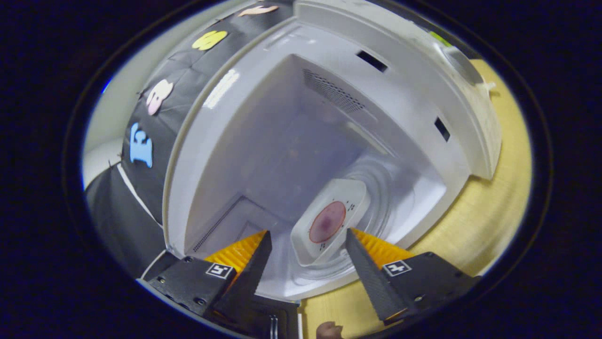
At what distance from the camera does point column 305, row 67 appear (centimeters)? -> 8.0
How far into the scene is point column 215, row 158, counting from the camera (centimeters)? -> 9.5
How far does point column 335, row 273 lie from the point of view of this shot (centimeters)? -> 15.3
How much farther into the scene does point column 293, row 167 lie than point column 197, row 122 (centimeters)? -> 31.6
